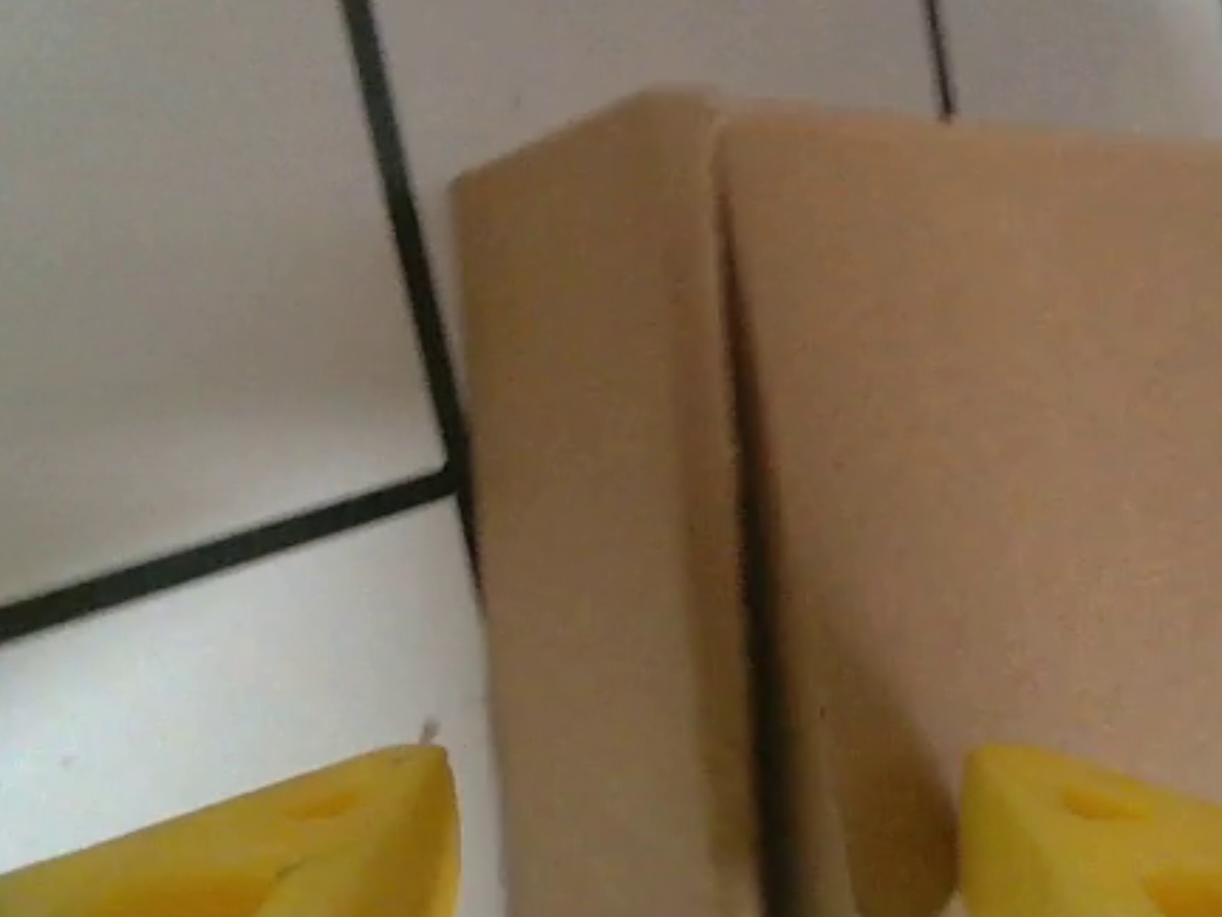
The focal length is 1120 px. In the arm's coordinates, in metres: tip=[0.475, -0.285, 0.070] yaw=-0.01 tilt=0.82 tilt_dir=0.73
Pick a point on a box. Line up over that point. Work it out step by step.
Box: pixel (906, 442)
Spot straight below the gripper: (701, 798)
Offset right in the image ≈ 0.018 m
Offset up in the image ≈ 0.029 m
Image right, in the arm's axes = (cos(yaw), sin(yaw)) = (cos(-0.01), sin(-0.01)) = (1.000, -0.010)
Image up, in the arm's axes = (-sin(yaw), cos(yaw)) = (0.010, 1.000)
Move = offset right · image right + offset up · image up = 0.018 · (1.000, -0.010) + 0.029 · (0.010, 1.000) = (0.018, 0.029) m
Target = tip + move = (0.475, -0.285) + (0.018, 0.029) = (0.493, -0.256) m
Distance to move = √(0.018² + 0.029²) = 0.034 m
Already lined up (within 0.02 m)? 0.034 ≥ 0.02, so no
